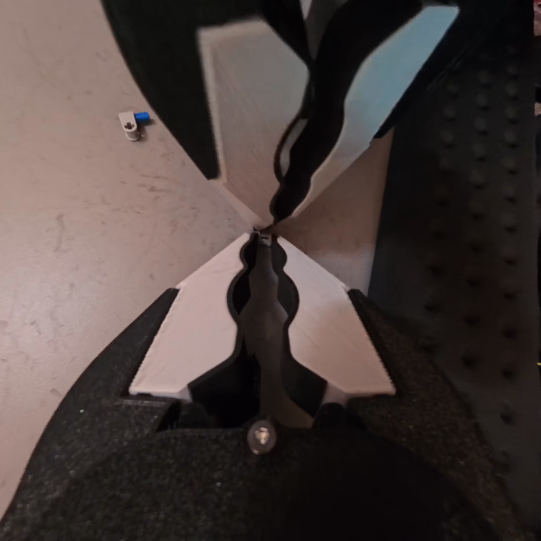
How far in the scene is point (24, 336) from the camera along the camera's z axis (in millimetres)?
121

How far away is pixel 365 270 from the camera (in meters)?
0.164

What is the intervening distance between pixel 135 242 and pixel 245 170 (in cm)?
8.6

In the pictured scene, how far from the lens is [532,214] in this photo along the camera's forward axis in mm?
172

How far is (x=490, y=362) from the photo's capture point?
0.474 ft

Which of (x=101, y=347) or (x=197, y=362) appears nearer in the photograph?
(x=197, y=362)

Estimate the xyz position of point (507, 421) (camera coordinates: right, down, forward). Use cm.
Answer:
(11.8, 7.5, 13.9)

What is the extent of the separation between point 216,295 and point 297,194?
56 mm

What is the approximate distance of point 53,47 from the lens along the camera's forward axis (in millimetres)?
152

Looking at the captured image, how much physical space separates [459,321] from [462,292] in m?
0.016

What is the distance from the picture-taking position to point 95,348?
127 millimetres

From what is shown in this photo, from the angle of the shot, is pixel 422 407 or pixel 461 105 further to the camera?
pixel 461 105

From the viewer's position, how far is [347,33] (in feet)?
0.209

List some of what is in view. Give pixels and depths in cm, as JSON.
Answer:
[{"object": "blue pin", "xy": [143, 117], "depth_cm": 14.9}, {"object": "beige table", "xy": [49, 254], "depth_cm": 13.0}]

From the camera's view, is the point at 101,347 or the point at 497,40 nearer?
the point at 101,347

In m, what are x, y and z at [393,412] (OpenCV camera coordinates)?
(0.027, 0.031, 0.061)

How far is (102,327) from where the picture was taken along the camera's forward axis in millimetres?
129
